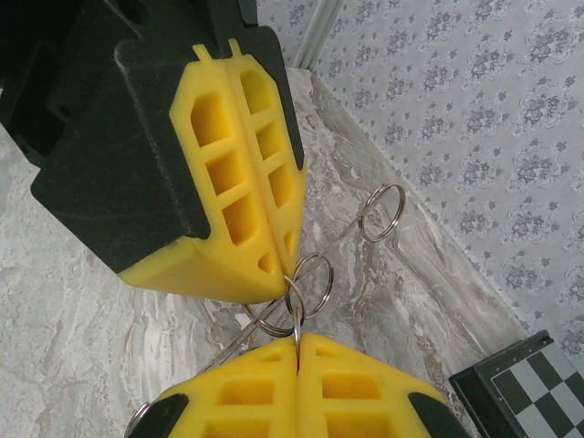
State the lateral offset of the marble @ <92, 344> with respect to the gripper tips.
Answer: 6.9 in to the left.
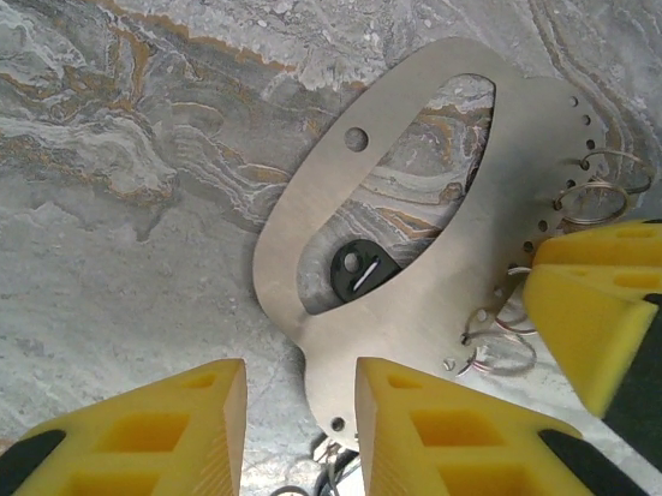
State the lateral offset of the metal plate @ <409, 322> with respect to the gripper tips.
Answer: 1.5 in to the right.
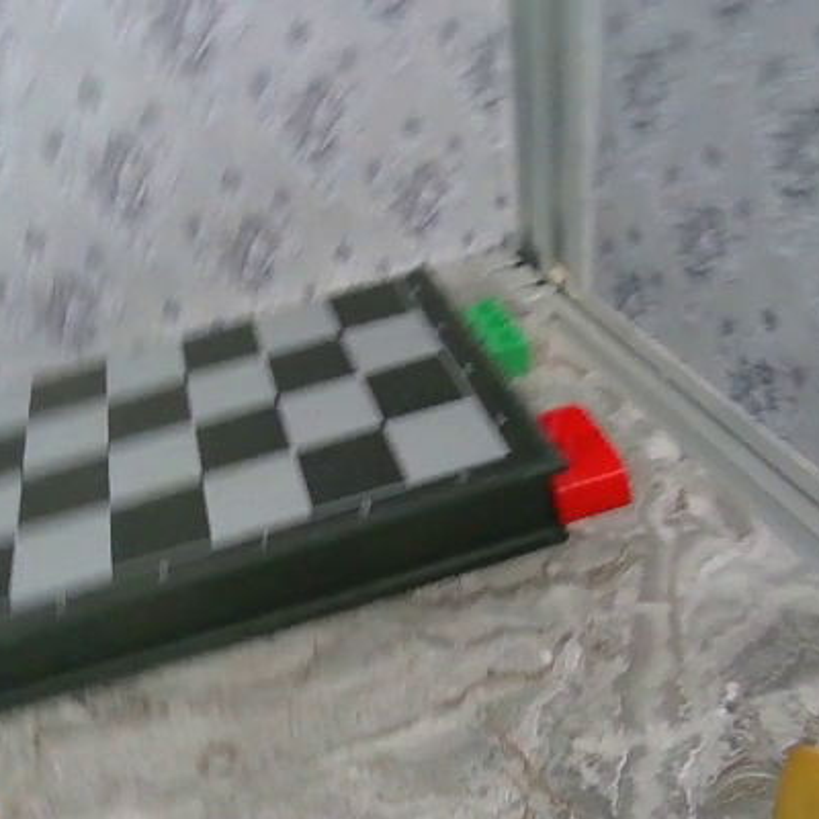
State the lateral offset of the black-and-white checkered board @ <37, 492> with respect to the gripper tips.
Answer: 5.8 in to the left.
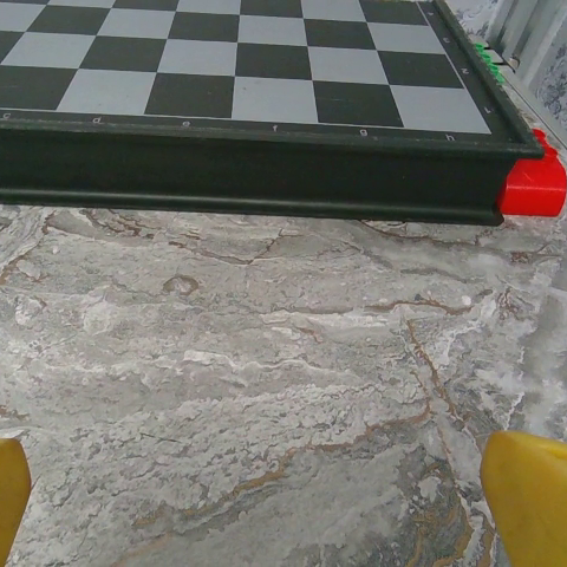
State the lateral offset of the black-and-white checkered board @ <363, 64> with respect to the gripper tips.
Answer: 2.4 in to the right.
